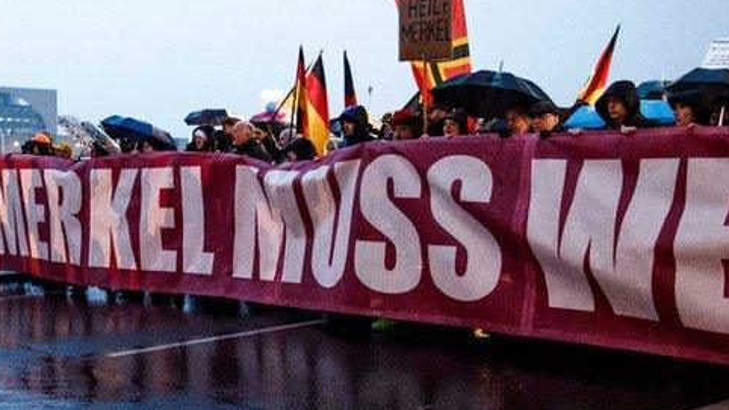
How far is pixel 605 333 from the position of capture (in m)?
8.25

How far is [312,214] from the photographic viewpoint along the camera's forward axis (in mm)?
10487

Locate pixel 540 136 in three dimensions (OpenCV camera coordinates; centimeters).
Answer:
(135, -52, 883)

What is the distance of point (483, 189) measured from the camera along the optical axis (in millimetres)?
9127

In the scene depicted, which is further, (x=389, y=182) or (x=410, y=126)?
(x=410, y=126)

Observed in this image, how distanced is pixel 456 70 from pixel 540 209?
22.6 ft

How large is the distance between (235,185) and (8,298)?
3818 millimetres

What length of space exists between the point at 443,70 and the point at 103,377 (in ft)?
27.4

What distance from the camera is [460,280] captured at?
9.19 metres

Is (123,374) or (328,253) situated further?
(328,253)

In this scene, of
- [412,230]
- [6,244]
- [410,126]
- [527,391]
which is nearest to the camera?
[527,391]

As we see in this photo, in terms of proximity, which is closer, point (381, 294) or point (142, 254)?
point (381, 294)

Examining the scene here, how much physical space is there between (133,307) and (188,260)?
36.6 inches

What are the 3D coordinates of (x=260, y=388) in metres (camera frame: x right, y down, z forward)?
(-0.74, 1.31, 7.99)

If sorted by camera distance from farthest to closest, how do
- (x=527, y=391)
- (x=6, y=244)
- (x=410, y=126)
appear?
(x=6, y=244), (x=410, y=126), (x=527, y=391)

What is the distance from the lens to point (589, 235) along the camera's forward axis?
329 inches

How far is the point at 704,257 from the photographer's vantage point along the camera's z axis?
769cm

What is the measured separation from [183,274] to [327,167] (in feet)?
8.03

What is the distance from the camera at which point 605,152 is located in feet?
27.5

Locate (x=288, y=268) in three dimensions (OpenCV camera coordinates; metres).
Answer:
(-0.73, 0.60, 10.70)

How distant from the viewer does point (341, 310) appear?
33.0 ft

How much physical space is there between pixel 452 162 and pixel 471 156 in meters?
0.18

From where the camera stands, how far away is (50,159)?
13976 millimetres
